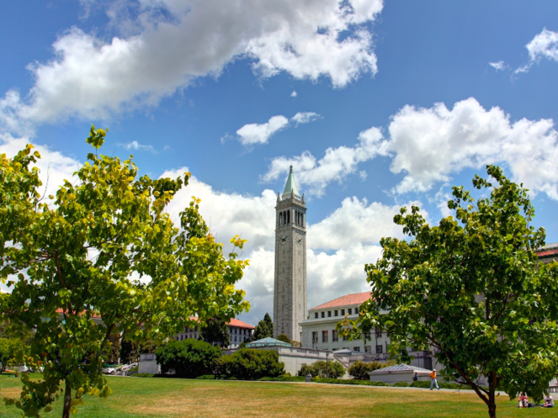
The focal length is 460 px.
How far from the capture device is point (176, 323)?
36.7 feet

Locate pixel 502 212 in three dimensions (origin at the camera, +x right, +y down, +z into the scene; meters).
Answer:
(6.05, 0.09, 12.27)

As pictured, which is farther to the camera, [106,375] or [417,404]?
[106,375]

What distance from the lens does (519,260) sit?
10.5 metres

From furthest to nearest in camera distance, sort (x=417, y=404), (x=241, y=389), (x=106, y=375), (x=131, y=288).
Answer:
(x=106, y=375), (x=241, y=389), (x=417, y=404), (x=131, y=288)

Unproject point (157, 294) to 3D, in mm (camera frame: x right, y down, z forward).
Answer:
(-2575, 1827, 9726)

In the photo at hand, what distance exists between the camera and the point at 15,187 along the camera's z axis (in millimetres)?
10256

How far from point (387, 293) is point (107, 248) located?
7.22 m

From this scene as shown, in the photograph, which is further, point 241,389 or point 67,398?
point 241,389

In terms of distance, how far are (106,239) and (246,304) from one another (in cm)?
395

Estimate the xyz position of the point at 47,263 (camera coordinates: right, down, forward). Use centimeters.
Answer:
(-509, 121, 1010)

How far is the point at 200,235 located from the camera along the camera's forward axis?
509 inches

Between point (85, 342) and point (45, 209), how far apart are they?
10.9ft

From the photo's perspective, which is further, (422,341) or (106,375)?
(106,375)

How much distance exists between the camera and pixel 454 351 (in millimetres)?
10499

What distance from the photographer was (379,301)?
12242 millimetres

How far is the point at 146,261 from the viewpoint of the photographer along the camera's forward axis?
35.4 ft

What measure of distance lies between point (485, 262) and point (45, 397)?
10.6 metres

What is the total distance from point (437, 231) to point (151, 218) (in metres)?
7.62

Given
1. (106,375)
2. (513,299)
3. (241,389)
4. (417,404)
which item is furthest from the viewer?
(106,375)

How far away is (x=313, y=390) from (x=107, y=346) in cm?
2811

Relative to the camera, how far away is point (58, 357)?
1077 cm

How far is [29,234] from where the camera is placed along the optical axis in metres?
9.81
